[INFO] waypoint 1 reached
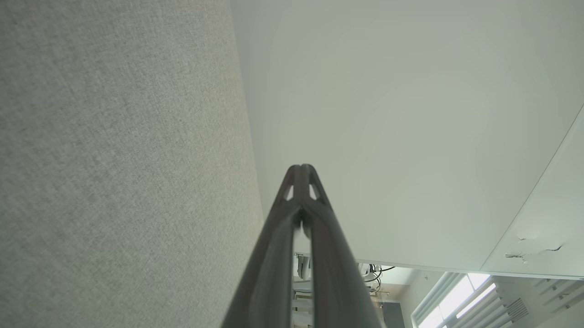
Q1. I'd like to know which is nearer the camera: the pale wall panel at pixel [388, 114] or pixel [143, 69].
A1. Pixel [143, 69]

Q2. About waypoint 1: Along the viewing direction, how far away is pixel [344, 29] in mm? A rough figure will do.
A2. 514 mm

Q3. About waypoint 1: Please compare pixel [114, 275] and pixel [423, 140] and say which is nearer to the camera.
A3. Pixel [114, 275]

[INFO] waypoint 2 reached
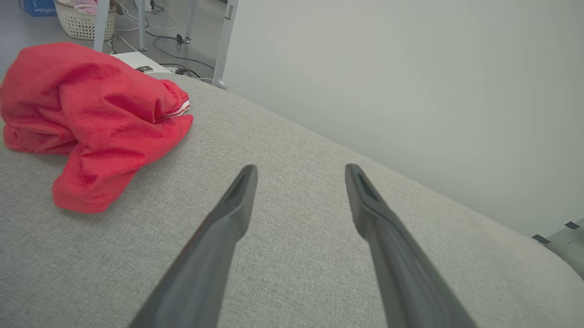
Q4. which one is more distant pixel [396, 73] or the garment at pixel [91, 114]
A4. Pixel [396, 73]

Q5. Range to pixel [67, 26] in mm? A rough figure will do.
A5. 956 mm

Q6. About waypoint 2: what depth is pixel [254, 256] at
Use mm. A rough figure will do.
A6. 216 mm

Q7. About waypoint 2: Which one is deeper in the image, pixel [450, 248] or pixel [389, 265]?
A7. Pixel [450, 248]

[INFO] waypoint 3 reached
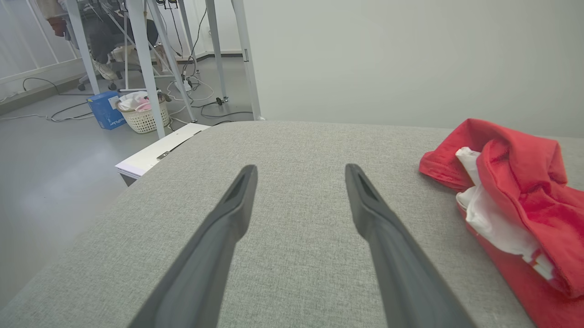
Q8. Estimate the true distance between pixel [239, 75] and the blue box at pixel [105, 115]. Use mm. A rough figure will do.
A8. 1213 mm

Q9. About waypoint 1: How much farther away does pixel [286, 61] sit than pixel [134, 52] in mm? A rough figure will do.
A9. 405 mm

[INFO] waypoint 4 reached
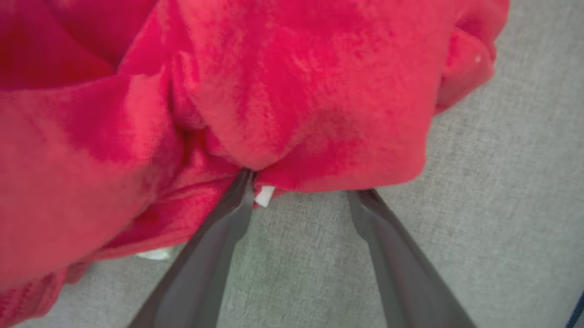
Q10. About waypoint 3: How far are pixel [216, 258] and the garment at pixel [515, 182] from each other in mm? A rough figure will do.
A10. 233 mm

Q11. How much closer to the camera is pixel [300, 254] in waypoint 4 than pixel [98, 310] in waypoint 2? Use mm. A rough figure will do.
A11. 51 mm

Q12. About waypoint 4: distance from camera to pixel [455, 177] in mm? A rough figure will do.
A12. 94 mm

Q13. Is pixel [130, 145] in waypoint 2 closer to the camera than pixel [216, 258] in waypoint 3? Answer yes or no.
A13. No

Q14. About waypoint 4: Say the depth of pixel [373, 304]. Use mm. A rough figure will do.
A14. 103 mm

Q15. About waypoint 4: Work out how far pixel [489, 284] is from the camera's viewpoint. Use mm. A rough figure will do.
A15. 102 mm

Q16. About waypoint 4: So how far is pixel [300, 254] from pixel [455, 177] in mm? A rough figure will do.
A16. 75 mm

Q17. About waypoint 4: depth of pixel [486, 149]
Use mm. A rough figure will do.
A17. 93 mm

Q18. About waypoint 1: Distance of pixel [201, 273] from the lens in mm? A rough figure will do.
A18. 268 mm

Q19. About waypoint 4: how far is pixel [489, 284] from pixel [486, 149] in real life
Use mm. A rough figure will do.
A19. 66 mm

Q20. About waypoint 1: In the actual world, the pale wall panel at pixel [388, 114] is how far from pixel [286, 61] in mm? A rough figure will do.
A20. 303 mm

